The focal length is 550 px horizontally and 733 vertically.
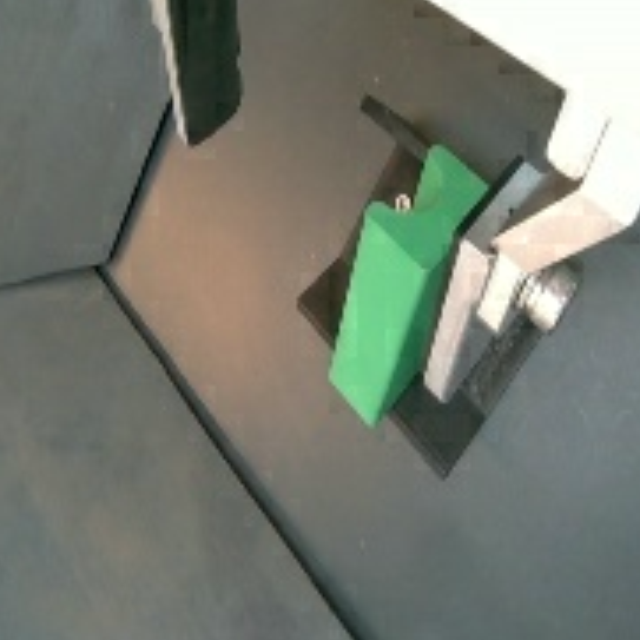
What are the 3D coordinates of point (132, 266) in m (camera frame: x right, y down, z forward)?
(-0.159, -0.034, 0.460)

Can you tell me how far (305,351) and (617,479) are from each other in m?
0.197

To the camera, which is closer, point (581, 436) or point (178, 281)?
point (581, 436)

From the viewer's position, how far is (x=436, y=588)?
0.356 metres

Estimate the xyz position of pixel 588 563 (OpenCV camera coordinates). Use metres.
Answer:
(0.151, 0.103, 0.316)

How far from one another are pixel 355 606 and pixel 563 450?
161mm

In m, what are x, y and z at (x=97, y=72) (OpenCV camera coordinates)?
(-0.167, -0.140, 0.405)

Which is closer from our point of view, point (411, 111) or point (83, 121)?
point (411, 111)

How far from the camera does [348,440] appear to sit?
37.9cm

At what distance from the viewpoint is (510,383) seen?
32.9 centimetres

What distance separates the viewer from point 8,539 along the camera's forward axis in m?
0.384

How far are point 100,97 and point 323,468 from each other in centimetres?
26.8

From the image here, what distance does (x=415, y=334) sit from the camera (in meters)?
0.272

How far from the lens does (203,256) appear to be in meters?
0.425

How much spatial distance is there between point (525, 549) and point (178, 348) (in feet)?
0.901

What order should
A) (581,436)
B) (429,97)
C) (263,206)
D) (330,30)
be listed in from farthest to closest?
(263,206)
(330,30)
(429,97)
(581,436)

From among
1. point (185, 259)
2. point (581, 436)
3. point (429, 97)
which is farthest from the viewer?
point (185, 259)

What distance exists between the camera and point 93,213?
1.466 feet

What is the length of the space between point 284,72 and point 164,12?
0.832ft

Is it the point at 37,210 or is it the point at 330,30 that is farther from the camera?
the point at 37,210

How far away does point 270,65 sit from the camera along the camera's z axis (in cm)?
38.8

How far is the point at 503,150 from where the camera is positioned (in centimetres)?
32.3

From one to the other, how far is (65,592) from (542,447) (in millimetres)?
322
